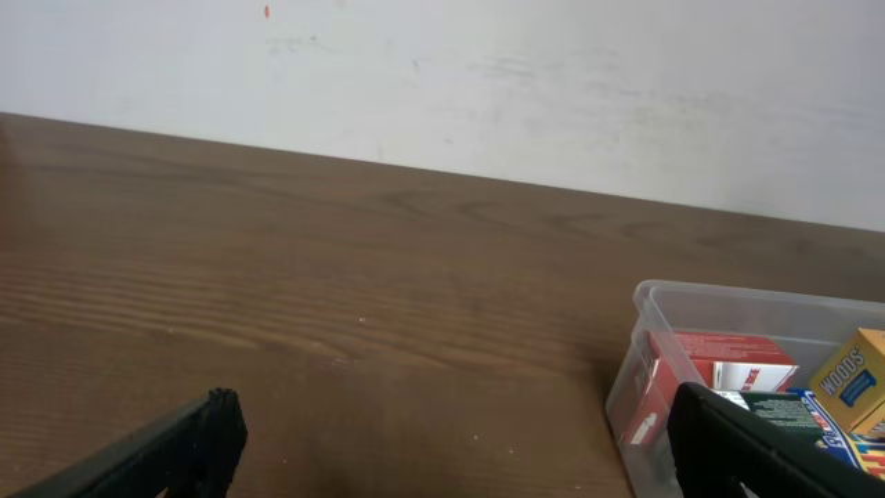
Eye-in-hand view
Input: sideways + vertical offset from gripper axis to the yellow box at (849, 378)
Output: Right 10 in, down 5 in.
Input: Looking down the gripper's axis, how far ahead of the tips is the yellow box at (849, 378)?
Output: About 6 in.
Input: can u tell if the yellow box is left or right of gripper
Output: Right.
